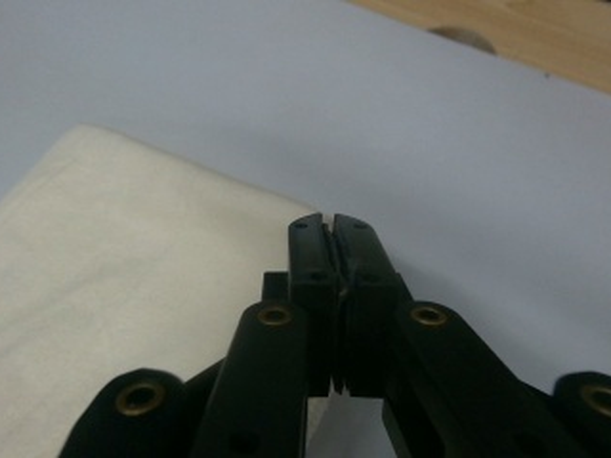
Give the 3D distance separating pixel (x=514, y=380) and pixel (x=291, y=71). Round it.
Straight line: 7 inches.
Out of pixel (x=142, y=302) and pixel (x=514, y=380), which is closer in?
Should be pixel (x=514, y=380).
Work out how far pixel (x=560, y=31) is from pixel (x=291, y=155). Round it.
7 inches
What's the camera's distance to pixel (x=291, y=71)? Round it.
About 8 inches from the camera.
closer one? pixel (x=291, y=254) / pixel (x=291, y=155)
Pixel (x=291, y=254) is in front.
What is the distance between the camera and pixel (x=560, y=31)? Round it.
10 inches, roughly.
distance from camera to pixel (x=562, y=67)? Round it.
9 inches or so.
